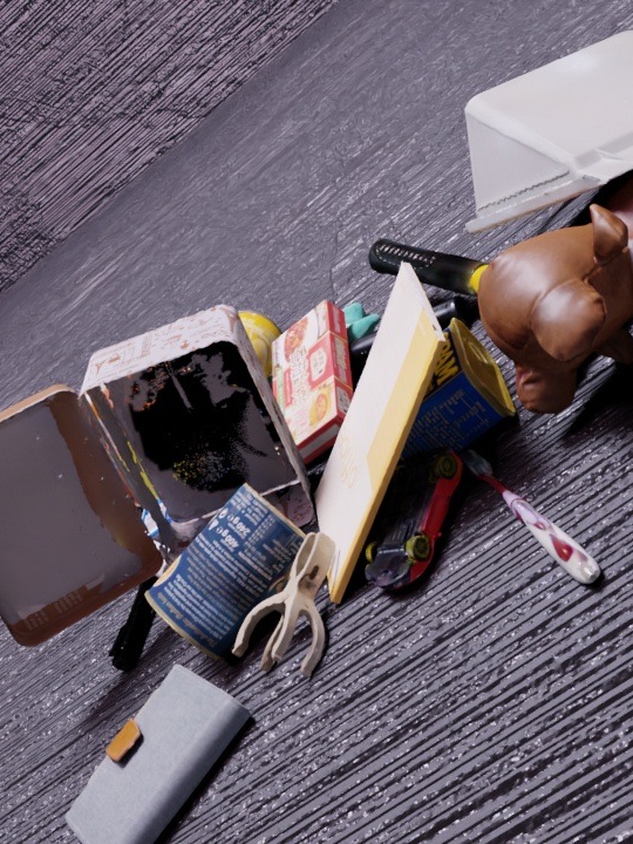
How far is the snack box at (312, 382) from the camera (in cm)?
95.7
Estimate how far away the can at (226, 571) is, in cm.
78.7
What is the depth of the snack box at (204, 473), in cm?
99.7
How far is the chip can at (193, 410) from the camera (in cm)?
101.7
